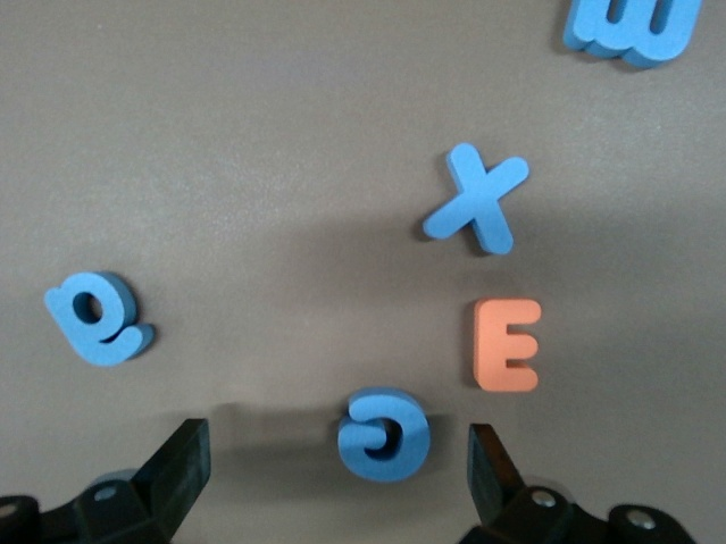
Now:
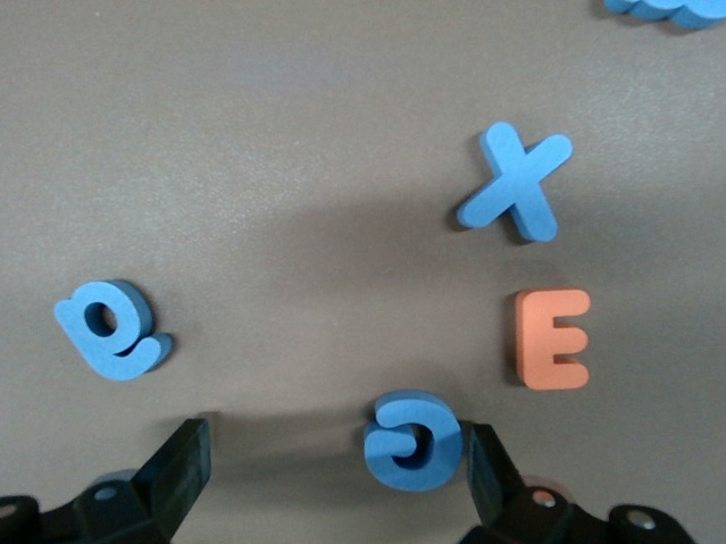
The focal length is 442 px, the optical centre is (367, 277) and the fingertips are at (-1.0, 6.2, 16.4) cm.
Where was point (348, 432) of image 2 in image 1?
[322, 424]
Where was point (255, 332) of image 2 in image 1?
[231, 326]
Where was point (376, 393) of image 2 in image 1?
[347, 389]
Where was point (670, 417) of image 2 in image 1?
[613, 422]
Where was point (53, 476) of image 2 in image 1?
[36, 456]
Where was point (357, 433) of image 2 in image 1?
[331, 426]
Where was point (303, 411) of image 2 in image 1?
[279, 403]
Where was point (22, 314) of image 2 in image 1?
[14, 300]
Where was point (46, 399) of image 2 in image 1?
[32, 381]
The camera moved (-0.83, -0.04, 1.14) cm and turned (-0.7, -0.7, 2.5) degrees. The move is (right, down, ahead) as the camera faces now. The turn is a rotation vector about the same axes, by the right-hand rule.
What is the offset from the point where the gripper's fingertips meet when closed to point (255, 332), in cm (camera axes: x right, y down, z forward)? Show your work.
In image 1: (231, 326)
Lens distortion: small
Without the rotation = (231, 326) rotated by (0.7, 0.7, -2.5) degrees = (239, 326)
Parallax in x = 239 − 255 = -16 px
Pixels from centre = 239 − 367 = -128 px
Depth = (focal length × move right − pixels from centre × move ahead) ÷ parallax = (442 × (-0.83) − (-128) × 1.14) ÷ (-16) = (-366.86 − (-145.92)) ÷ (-16) = -220.94 ÷ (-16) = 13.8 cm
Right of the camera = (x − centre x) × depth ÷ focal length = (255 − 367) × 13.8 ÷ 442 = -3.5 cm
Down from the camera = (y − centre y) × depth ÷ focal length = (332 − 277) × 13.8 ÷ 442 = 1.7 cm
Offset = (right, down, depth) − fingertips = (-3.5, 1.7, 13.8) − (-1.0, 6.2, 16.4) = (-2.5, -4.5, -2.6) cm
Would the fingertips close on that exact spot? no
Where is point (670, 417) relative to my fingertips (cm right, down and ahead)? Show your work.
In image 1: (613, 422)
Lens distortion: small
Without the rotation = (613, 422) rotated by (0.7, 0.7, -2.5) degrees = (625, 406)
Parallax in x = 625 − 670 = -45 px
Pixels from centre = 625 − 367 = 258 px
Depth = (focal length × move right − pixels from centre × move ahead) ÷ parallax = (442 × (-0.83) − 258 × 1.14) ÷ (-45) = (-366.86 − 294.12) ÷ (-45) = -660.98 ÷ (-45) = 14.7 cm
Right of the camera = (x − centre x) × depth ÷ focal length = (670 − 367) × 14.7 ÷ 442 = 10.1 cm
Down from the camera = (y − centre y) × depth ÷ focal length = (417 − 277) × 14.7 ÷ 442 = 4.7 cm
Offset = (right, down, depth) − fingertips = (10.1, 4.7, 14.7) − (-1.0, 6.2, 16.4) = (11.1, -1.5, -1.7) cm
Would the fingertips close on that exact spot? no
